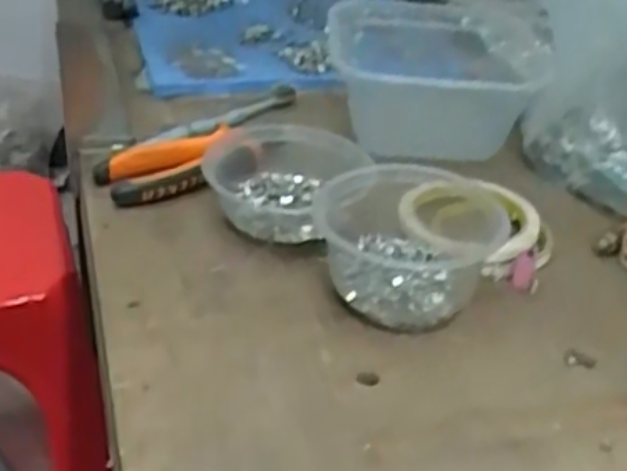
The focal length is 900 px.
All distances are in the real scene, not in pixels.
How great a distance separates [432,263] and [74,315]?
0.51m

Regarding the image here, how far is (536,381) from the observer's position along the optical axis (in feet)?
1.67

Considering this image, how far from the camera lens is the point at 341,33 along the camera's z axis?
79.5cm

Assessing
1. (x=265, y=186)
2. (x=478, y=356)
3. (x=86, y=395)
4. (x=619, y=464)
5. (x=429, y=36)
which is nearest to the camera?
(x=619, y=464)

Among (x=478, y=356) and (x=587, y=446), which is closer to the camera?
(x=587, y=446)

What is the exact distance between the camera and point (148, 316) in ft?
1.72

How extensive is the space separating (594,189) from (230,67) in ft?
1.08

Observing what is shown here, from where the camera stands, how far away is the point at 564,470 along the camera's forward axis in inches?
17.98

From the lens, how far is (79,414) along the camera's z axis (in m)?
1.01

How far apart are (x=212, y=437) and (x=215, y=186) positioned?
0.750 ft

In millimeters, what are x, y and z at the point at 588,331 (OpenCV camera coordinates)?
(171, 60, 552)

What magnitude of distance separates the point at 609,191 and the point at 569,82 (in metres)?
0.09

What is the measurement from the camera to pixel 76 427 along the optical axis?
101.9cm

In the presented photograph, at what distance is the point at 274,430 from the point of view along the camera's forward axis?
464 mm

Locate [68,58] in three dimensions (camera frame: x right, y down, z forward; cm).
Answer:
(-25.1, -18.1, 92.6)

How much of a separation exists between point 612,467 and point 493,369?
86mm

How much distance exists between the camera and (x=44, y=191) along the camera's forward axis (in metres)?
1.06

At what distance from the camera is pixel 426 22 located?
33.86 inches

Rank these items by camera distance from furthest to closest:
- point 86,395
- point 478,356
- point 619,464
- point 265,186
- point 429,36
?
1. point 86,395
2. point 429,36
3. point 265,186
4. point 478,356
5. point 619,464

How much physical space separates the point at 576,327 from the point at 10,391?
1.01 meters

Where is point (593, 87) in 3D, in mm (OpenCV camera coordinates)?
(218, -115, 695)

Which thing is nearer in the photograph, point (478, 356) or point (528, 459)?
point (528, 459)
